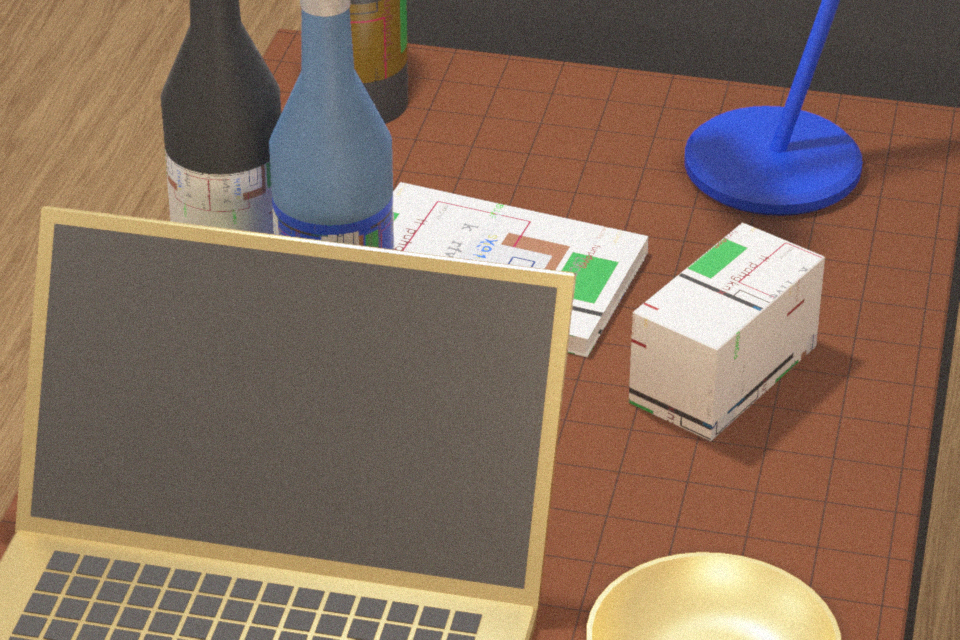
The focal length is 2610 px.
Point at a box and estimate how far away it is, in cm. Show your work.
Location: (725, 330)
Edges: (638, 406), (810, 252)
Size in pixels = √((810 − 638)² + (406 − 252)²) = 231 px
Real size ≈ 15.2 cm
Distance = focal length × real size / size in pixels = 2610 × 15.2 / 231 = 171.7 cm
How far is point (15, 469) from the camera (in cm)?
290.3
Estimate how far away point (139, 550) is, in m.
1.568
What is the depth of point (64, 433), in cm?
156.9
